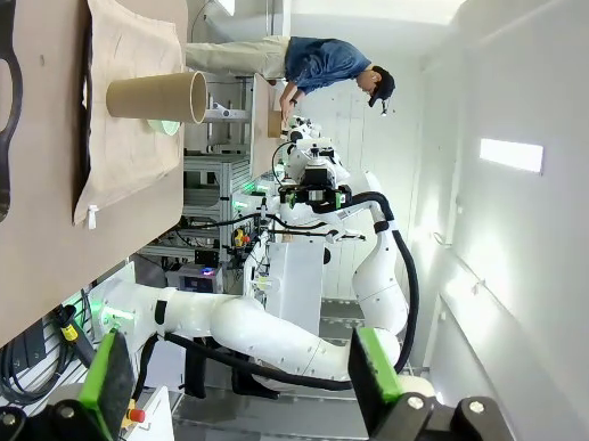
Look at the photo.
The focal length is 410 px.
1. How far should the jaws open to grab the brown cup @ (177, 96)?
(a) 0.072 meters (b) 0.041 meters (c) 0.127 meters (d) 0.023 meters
a
